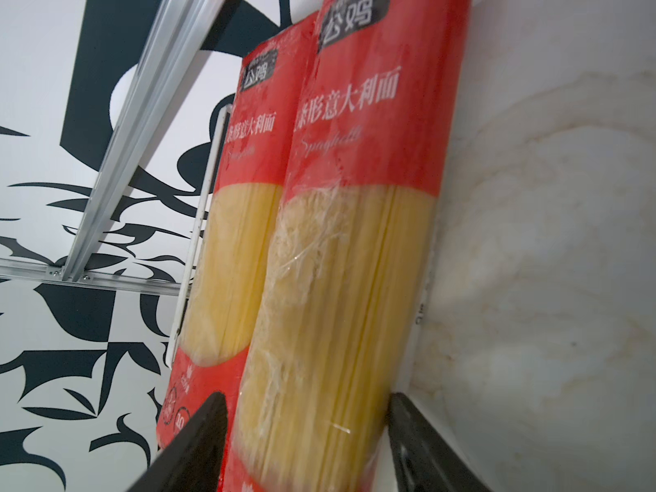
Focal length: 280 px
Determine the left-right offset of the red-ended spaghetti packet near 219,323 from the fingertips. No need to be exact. Left by 5 centimeters
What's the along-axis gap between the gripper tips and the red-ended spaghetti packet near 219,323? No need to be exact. 7 centimeters
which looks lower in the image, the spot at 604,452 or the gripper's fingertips The spot at 604,452
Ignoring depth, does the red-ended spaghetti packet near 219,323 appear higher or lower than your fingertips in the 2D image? Higher
